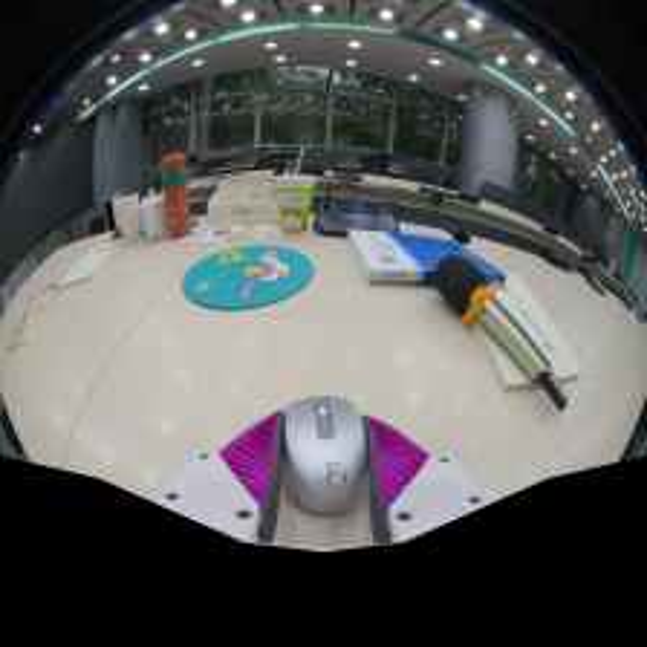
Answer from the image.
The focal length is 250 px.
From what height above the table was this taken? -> 192 millimeters
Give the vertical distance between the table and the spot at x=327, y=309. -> 0 millimeters
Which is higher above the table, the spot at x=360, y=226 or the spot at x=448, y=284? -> The spot at x=448, y=284
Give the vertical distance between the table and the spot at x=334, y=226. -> 21 millimeters
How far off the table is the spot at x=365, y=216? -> 41 millimeters
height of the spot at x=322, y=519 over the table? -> 0 millimeters
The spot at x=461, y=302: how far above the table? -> 32 millimeters
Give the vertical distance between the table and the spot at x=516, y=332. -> 45 millimeters
